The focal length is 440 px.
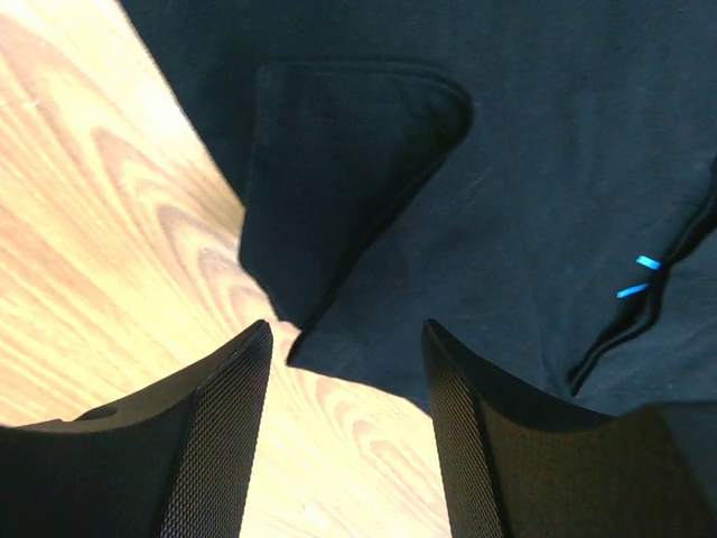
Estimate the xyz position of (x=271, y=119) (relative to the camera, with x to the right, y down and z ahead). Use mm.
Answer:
(-27, -47, 135)

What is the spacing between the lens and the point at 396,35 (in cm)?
12.5

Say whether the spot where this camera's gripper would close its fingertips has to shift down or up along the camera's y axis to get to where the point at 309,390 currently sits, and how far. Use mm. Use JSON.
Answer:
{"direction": "down", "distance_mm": 39}

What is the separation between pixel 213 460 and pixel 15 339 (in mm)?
133

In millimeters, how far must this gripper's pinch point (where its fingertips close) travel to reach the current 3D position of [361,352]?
55

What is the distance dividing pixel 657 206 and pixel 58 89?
0.678 ft

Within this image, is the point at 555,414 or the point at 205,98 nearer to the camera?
the point at 555,414

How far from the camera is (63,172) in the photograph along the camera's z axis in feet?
0.448

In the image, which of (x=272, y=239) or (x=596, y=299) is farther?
(x=596, y=299)

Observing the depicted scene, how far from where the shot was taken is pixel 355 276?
17.6 cm

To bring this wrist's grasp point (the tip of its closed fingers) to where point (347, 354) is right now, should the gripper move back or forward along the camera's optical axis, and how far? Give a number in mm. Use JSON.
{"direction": "forward", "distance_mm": 52}

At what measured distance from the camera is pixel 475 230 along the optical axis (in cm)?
16.7

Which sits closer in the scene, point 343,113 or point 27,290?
point 343,113

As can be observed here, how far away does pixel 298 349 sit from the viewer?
195mm

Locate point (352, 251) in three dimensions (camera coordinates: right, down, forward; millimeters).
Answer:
(-3, -8, 170)

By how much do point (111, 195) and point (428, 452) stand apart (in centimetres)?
22.4

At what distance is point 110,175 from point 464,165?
0.116 meters

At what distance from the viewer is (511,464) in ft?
0.203

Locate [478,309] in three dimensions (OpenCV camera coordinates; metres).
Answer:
(0.051, 0.016, 0.191)

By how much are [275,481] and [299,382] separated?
0.310 feet

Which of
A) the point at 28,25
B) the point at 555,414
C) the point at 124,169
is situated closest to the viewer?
the point at 555,414

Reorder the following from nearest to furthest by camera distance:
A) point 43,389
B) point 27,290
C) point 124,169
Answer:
point 124,169
point 27,290
point 43,389

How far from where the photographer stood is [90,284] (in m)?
0.163

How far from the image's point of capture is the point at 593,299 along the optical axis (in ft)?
0.648

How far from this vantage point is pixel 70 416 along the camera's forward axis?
20.6cm

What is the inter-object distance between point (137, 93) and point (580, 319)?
0.198m

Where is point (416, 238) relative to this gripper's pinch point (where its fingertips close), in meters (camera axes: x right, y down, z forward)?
(0.026, -0.032, 0.018)
